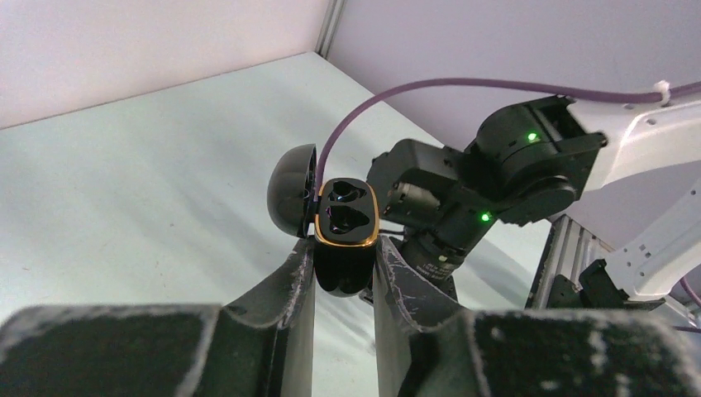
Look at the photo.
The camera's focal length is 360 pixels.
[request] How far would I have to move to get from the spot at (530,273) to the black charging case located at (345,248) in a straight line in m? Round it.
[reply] Roughly 0.62 m.
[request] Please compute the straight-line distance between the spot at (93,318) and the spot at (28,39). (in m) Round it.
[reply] Roughly 0.59 m.
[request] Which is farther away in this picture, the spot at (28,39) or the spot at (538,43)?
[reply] The spot at (538,43).
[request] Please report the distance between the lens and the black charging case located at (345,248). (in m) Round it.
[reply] Roughly 0.12 m.
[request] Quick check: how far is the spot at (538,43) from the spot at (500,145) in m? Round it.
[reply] Roughly 0.55 m.
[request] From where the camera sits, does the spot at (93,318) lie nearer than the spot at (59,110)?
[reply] Yes.
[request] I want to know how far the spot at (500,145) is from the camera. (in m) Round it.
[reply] Roughly 0.27 m.
